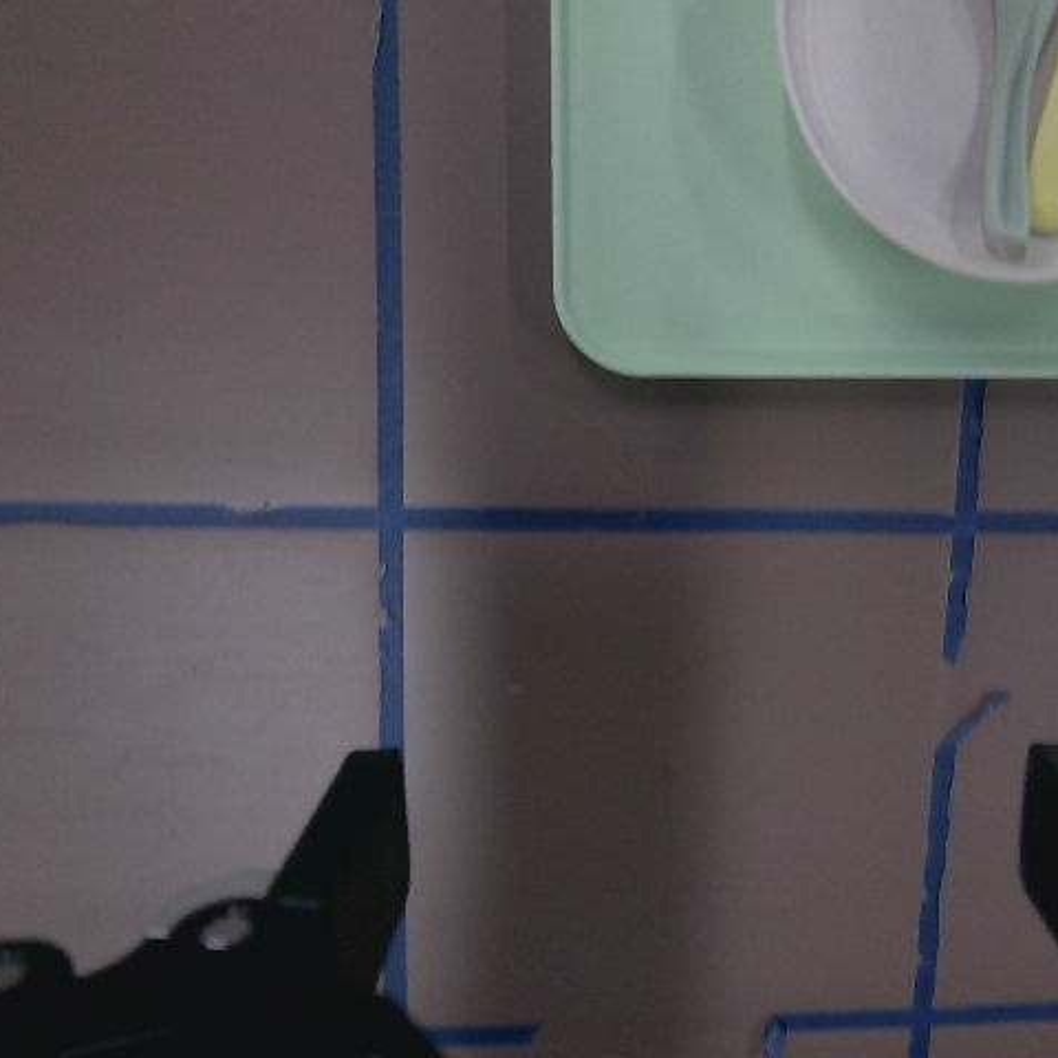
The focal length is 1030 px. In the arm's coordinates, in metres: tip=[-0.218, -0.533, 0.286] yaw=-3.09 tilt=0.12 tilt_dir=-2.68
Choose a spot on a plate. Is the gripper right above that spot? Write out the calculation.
Plate: pixel (887, 78)
Going straight down, the gripper lands at: (609, 519)
Offset right in the picture: about 0.111 m
Offset up in the picture: about 0.170 m
Picture right, in the arm's axes = (cos(yaw), sin(yaw)) = (cos(-3.09), sin(-3.09)) = (-0.999, -0.052)
Picture up, in the arm's axes = (-sin(yaw), cos(yaw)) = (0.052, -0.999)
Move = offset right * picture right + offset up * picture up = 0.111 * (-0.999, -0.052) + 0.170 * (0.052, -0.999) = (-0.102, -0.176) m
New position = tip + move = (-0.218, -0.533) + (-0.102, -0.176) = (-0.320, -0.709) m
Length of the move = sqrt((-0.102)^2 + (-0.176)^2) = 0.203 m
Lined up (within 0.02 m)? 0.203 >= 0.02, so no
